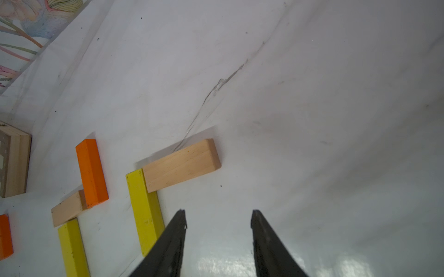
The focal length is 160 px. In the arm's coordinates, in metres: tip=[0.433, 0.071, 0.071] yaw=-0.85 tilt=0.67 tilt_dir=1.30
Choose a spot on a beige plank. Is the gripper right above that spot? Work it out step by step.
Beige plank: pixel (181, 165)
Spot straight below the gripper: (240, 196)
Gap right in the image ≈ -0.056 m
Gap up in the image ≈ 0.025 m
Image right, in the arm's axes = (cos(yaw), sin(yaw)) = (cos(-0.85), sin(-0.85)) = (0.660, -0.751)
Image up, in the arm's axes = (-sin(yaw), cos(yaw)) = (0.751, 0.660)
Move = gap right * image right + gap up * image up = -0.056 * (0.660, -0.751) + 0.025 * (0.751, 0.660) = (-0.018, 0.059) m
Goal = tip + move = (0.433, 0.071) + (-0.018, 0.059) = (0.415, 0.130) m
Length of the move = sqrt((-0.018)^2 + 0.059^2) = 0.062 m
Lined up (within 0.02 m)? 0.062 >= 0.02, so no
